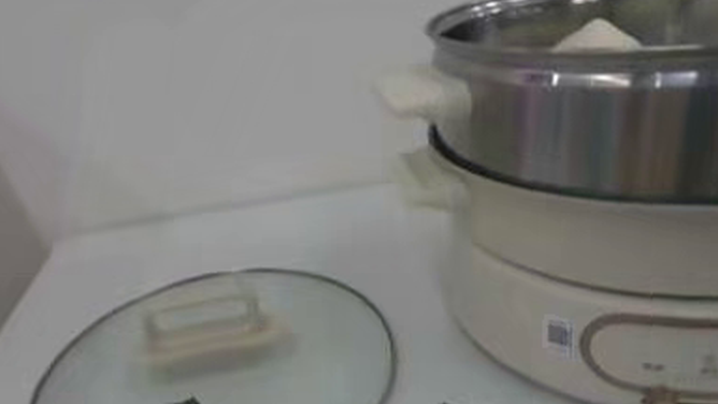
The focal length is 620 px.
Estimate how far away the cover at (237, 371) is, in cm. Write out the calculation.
Real size ≈ 28.2 cm
Opposite edges: (36, 384), (394, 361)
Size in the image = sqrt((394 - 36)^2 + (384 - 361)^2) = 359 px
Depth = focal length * real size / size in the image = 620 * 28.2 / 359 = 48.7 cm
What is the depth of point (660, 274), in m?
0.318
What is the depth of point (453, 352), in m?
0.452
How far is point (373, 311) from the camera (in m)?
0.509
